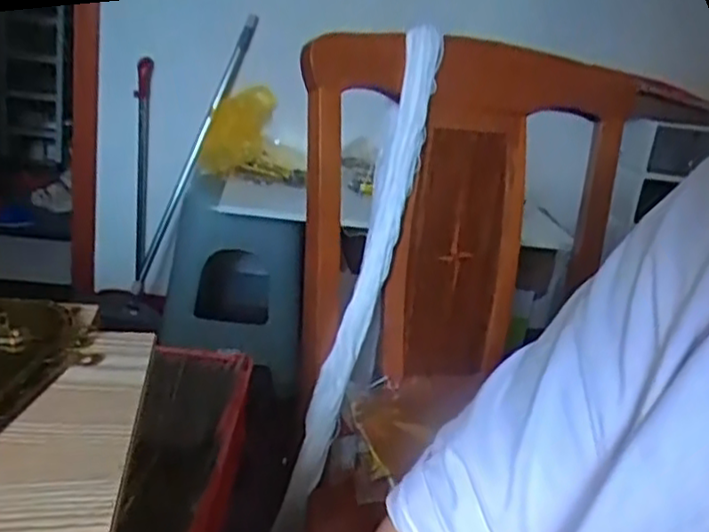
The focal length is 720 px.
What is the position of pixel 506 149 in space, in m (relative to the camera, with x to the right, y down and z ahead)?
(0.217, -0.167, 1.022)

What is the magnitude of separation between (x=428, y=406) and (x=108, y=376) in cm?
62.3

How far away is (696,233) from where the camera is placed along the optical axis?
250 mm

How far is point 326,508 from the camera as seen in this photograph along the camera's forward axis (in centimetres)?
93.4

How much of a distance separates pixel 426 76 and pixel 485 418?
2.428 feet

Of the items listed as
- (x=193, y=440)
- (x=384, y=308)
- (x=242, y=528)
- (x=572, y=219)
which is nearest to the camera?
(x=193, y=440)

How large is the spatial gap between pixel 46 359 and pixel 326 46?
63.9 centimetres

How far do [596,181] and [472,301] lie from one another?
0.244 meters

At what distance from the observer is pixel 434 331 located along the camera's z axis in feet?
3.318

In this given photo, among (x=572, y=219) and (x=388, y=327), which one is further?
(x=572, y=219)

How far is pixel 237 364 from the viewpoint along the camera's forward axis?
1.017m

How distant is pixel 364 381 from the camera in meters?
0.951

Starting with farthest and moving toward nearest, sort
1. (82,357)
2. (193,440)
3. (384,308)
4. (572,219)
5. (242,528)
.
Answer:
(572,219), (242,528), (384,308), (193,440), (82,357)

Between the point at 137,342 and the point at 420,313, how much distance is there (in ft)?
1.923

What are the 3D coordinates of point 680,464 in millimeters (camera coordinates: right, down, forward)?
(98, 60, 216)

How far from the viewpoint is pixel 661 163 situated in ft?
7.367

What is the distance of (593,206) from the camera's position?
1006mm

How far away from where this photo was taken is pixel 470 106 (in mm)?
987

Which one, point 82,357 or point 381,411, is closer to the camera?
point 82,357

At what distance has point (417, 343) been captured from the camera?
3.289 ft

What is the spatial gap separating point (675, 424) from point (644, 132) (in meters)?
2.165

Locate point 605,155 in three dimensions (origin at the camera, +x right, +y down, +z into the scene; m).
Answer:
(0.359, -0.158, 1.025)

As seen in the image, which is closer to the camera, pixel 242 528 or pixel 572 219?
pixel 242 528
